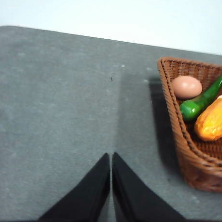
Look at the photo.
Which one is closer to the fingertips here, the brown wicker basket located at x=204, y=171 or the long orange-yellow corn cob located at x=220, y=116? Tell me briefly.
The nearer one: the brown wicker basket.
